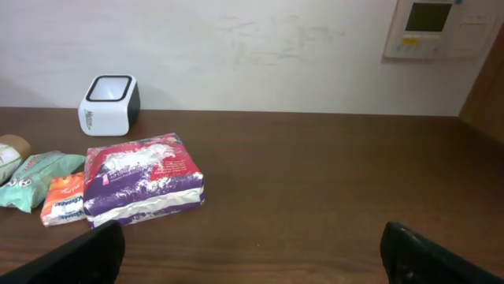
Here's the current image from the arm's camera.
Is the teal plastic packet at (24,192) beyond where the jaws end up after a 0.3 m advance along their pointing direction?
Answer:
No.
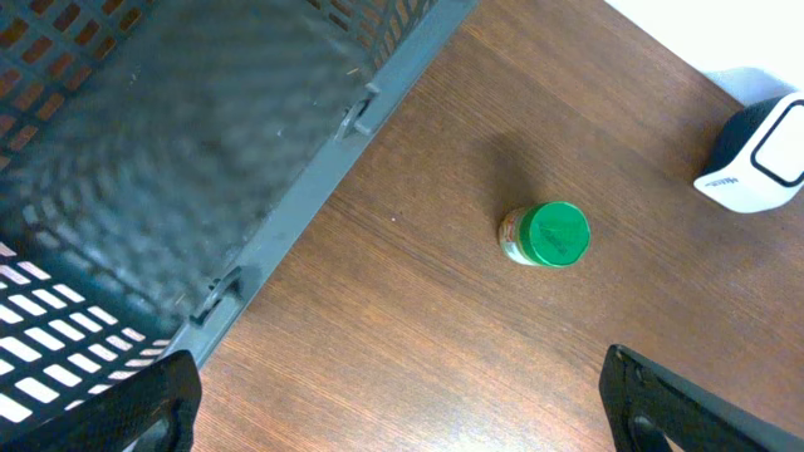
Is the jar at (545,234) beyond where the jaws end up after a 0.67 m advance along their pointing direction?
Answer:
No.
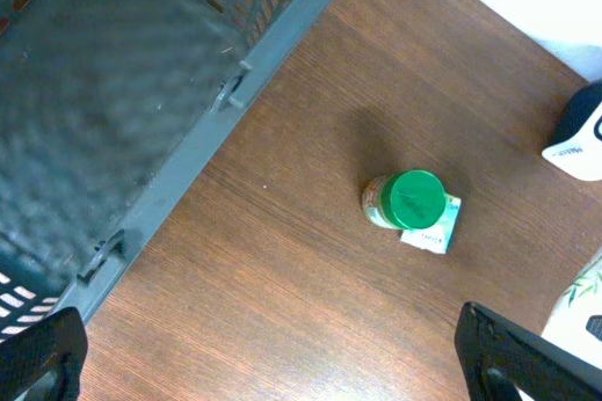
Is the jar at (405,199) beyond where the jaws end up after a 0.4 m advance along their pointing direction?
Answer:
No.
